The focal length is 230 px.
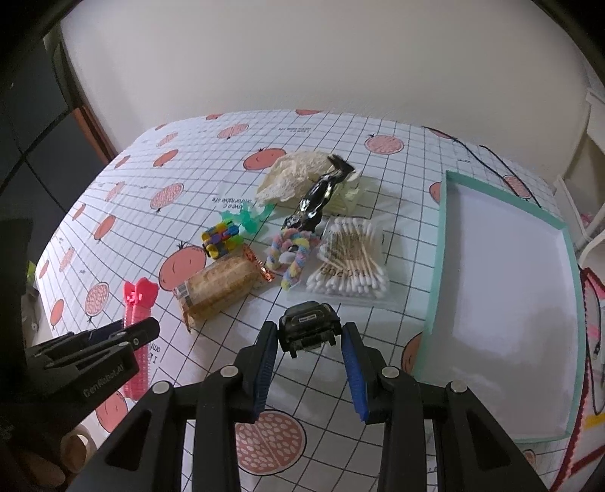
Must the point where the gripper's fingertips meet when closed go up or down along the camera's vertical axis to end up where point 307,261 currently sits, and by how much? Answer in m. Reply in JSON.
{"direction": "up", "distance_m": 0.041}

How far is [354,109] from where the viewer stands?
41.8 centimetres

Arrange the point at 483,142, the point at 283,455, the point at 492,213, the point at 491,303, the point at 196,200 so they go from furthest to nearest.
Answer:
the point at 483,142, the point at 196,200, the point at 492,213, the point at 491,303, the point at 283,455

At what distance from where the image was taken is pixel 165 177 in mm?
383

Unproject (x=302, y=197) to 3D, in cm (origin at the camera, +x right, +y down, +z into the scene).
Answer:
(-0.5, -7.2, 23.5)

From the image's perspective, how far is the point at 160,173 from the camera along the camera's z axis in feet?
1.307

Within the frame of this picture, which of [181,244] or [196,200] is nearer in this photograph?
[181,244]

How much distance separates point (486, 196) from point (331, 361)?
29.4 centimetres

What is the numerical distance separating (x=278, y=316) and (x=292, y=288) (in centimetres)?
3.1

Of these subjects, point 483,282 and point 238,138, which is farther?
point 238,138

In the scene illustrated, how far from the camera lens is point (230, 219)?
0.248 m

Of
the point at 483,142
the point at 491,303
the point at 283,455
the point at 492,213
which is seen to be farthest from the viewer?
the point at 483,142

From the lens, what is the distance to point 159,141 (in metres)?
0.518

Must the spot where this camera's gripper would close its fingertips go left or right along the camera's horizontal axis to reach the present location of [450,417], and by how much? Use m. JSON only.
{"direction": "right", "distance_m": 0.043}

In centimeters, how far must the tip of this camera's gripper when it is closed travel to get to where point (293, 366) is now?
7.7

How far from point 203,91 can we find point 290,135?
0.423 metres

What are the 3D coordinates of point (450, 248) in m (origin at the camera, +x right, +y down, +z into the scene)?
(0.158, -0.021, 0.221)

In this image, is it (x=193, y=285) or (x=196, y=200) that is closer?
(x=193, y=285)

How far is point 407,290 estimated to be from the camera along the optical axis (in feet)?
0.686

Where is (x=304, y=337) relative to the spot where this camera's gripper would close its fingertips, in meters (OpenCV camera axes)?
(-0.002, 0.001, -0.010)

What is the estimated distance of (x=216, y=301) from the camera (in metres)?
0.208

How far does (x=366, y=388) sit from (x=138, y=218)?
1.418 feet

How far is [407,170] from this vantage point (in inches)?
11.80

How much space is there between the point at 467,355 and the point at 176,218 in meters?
0.402

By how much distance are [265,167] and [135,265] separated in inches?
9.83

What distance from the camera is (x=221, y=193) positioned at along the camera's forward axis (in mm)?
319

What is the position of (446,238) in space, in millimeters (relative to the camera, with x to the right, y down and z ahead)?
(158, -32, 228)
